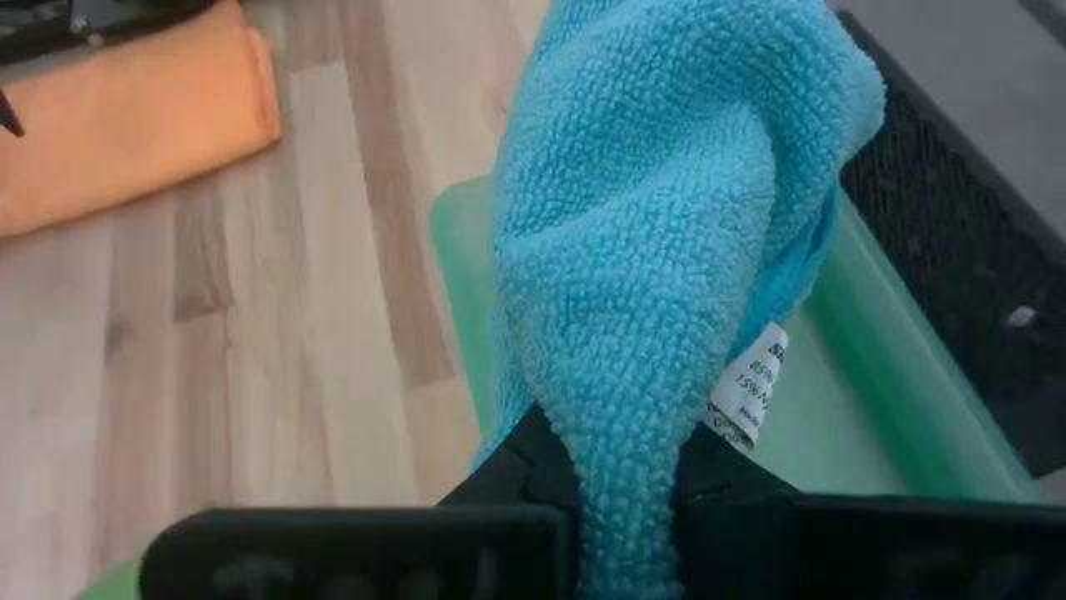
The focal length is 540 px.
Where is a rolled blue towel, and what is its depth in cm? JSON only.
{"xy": [667, 217], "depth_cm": 9.0}
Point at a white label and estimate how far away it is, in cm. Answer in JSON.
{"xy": [748, 387], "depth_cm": 10.4}
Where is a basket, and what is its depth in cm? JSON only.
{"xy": [883, 400], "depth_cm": 22.9}
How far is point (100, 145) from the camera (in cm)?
36.6
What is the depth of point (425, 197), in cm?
33.4
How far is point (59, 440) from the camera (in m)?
0.294
